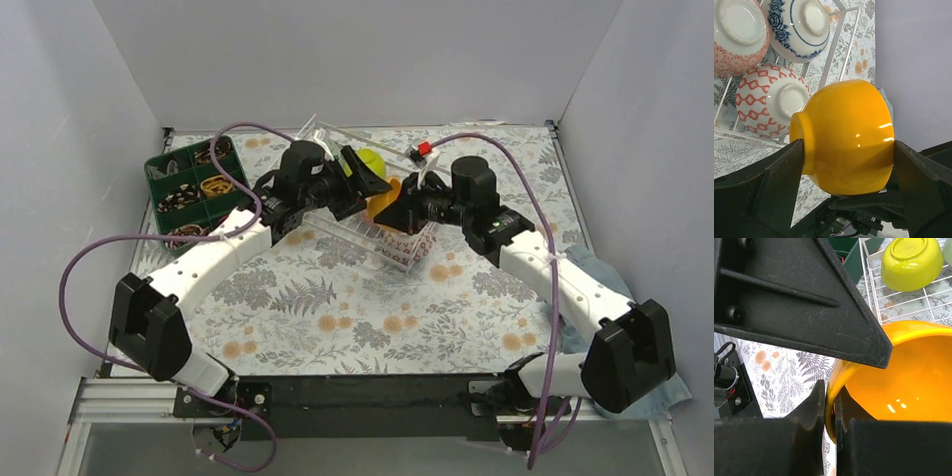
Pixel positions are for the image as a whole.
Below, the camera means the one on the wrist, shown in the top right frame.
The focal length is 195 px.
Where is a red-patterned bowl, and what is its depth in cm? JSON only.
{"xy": [769, 99], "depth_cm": 25.4}
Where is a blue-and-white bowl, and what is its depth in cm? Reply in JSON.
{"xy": [799, 27], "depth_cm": 27.8}
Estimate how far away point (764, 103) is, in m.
0.253
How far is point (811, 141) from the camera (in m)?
0.142
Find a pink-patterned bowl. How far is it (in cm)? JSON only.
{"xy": [729, 34], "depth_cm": 20.0}
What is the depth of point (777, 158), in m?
0.102
